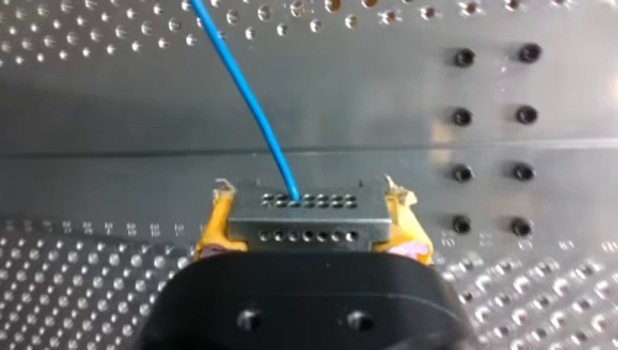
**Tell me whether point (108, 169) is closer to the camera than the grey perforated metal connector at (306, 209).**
nope

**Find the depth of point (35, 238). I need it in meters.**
Seen from the camera, point (35, 238) lies at a depth of 0.350 m.

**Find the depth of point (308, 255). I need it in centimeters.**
Measured from the camera, point (308, 255) is 8.7 cm away.

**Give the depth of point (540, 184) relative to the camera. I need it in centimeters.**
In this image, the depth of point (540, 184) is roughly 23.0 cm.

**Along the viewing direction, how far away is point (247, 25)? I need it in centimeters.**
The depth of point (247, 25) is 25.7 cm.

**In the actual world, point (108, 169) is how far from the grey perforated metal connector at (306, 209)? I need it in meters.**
The actual distance between point (108, 169) and the grey perforated metal connector at (306, 209) is close to 0.244 m.

